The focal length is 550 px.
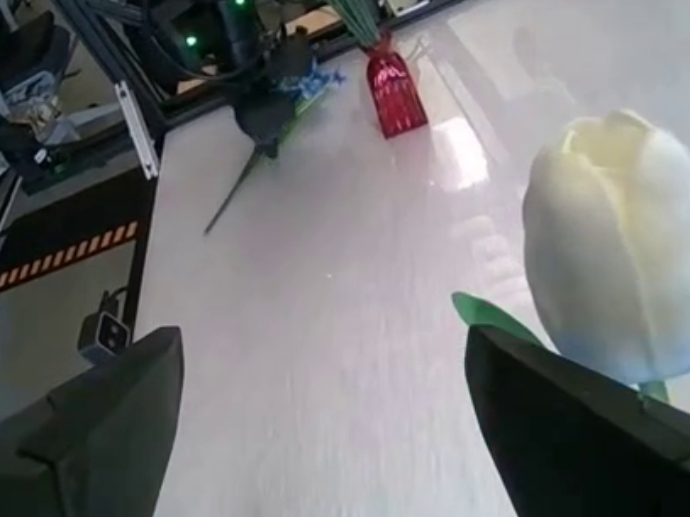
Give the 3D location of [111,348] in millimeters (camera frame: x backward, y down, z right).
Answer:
(-546, 93, -243)

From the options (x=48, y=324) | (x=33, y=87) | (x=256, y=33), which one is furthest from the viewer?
(x=33, y=87)

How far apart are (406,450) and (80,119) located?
9.813ft

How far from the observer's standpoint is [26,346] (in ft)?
6.562

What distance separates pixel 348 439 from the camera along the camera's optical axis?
43.4 centimetres

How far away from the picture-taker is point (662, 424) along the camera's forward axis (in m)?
0.071

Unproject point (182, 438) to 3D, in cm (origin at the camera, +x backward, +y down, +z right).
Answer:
(-48.7, 16.3, -14.9)

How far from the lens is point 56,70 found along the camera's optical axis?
2.508m

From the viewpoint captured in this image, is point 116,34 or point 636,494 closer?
point 636,494

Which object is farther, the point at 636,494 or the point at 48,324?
the point at 48,324

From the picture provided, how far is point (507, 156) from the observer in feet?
1.858

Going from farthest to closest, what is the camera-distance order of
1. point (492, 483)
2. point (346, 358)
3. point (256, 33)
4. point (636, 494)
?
1. point (256, 33)
2. point (346, 358)
3. point (492, 483)
4. point (636, 494)

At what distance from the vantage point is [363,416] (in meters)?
0.442

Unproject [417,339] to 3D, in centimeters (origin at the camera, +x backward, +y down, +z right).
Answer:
(-47.0, 6.8, 5.9)

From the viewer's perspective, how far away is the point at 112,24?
74.6 cm

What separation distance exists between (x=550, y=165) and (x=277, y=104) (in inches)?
21.13

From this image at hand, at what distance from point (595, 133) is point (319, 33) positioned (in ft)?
2.698

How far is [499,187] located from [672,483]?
50.0cm

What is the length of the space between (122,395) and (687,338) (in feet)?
0.285

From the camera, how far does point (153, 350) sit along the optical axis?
0.284ft

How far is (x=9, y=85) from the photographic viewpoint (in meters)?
2.387

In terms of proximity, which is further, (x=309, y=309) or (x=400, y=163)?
(x=400, y=163)

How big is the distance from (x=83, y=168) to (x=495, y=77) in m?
0.672
